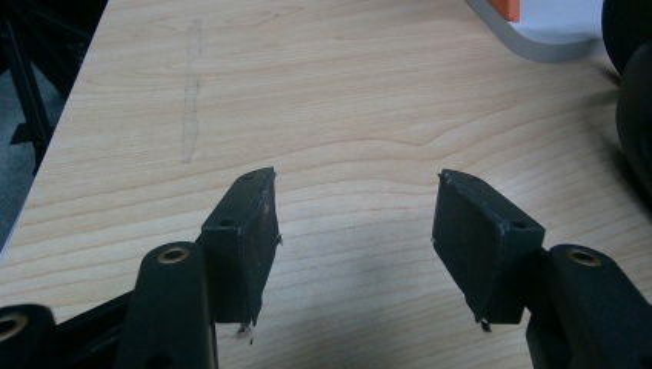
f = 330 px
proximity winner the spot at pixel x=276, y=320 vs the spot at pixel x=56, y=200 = The spot at pixel x=276, y=320
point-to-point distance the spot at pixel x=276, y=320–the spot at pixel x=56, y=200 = 13.0 cm
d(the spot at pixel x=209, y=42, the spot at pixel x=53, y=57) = 91.0 cm
